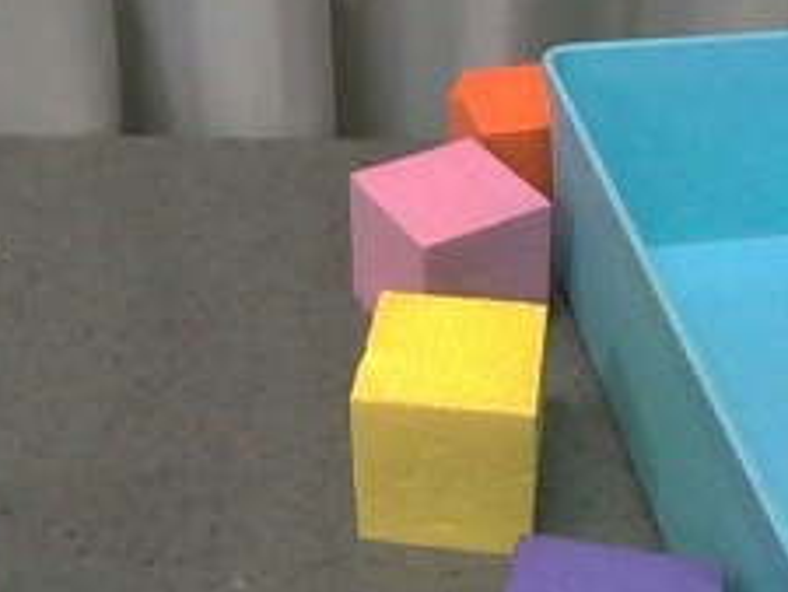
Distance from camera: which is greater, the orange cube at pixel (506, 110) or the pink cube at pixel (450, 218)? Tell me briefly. The orange cube, I'd say.
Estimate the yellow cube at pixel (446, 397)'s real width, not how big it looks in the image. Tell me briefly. I'd estimate 2.3 inches.
